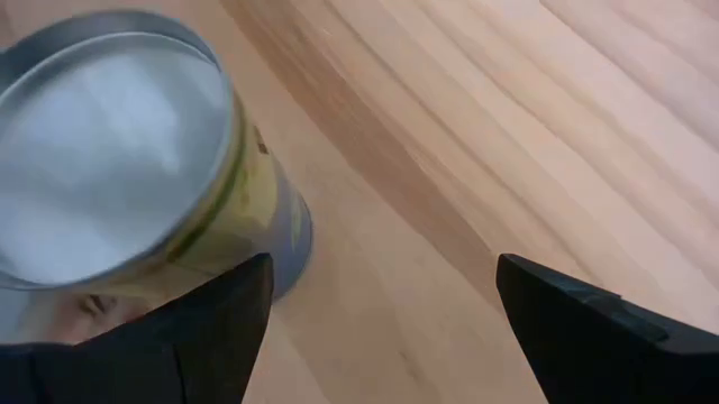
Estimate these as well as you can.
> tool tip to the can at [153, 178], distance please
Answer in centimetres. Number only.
6.7
